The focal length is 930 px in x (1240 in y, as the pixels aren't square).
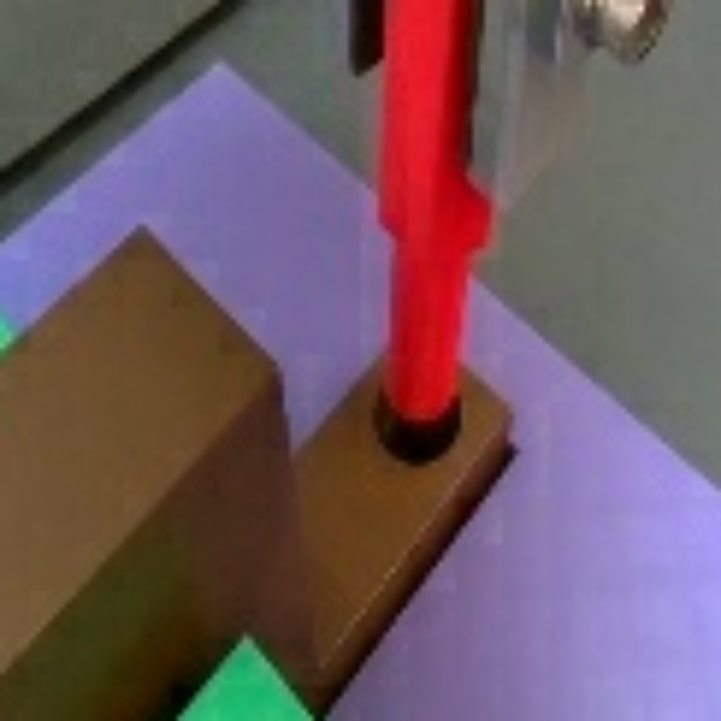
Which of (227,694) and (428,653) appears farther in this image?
(428,653)

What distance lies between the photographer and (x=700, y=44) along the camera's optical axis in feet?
1.18

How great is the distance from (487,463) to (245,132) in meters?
0.11

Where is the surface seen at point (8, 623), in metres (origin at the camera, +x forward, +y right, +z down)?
(0.107, -0.039, 0.022)

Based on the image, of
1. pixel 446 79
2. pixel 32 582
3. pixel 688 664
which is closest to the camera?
pixel 32 582

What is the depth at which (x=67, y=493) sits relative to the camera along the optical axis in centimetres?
11.4

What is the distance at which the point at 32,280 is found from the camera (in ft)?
0.78

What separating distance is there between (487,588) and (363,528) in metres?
0.03

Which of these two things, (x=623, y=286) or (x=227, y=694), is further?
(x=623, y=286)

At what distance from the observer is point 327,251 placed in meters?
0.24

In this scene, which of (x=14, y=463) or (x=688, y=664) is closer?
(x=14, y=463)

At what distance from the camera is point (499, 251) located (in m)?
0.31

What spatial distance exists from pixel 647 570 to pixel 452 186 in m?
0.08

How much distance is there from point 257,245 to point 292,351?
2.9cm

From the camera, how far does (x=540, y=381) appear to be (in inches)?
8.57

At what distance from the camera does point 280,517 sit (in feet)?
0.46

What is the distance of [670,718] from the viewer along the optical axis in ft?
0.59

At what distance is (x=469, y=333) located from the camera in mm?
225

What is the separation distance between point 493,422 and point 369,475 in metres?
0.03

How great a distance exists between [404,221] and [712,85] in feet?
0.76

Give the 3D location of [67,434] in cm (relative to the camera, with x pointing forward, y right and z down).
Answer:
(11.8, -3.7, 0.7)

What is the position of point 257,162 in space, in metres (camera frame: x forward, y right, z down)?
(0.256, -0.029, -0.042)

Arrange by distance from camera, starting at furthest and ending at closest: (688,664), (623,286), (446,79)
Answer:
(623,286) > (688,664) > (446,79)
